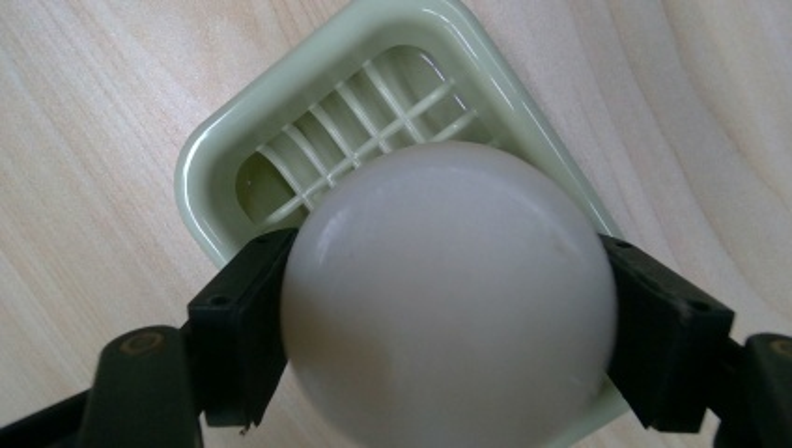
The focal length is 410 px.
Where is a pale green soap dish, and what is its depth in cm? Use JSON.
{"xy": [396, 79], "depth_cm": 11.6}
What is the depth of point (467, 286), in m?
0.070
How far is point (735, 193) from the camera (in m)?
0.125
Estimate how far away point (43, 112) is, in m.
0.127
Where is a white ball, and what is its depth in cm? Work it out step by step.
Location: (449, 299)
Opposite edges: (282, 294), (613, 294)
Apparent size = 613 - 282 = 331 px
Real size ≈ 6.0 cm
Distance = focal length · real size / apparent size = 410 · 6.0 / 331 = 7.4 cm
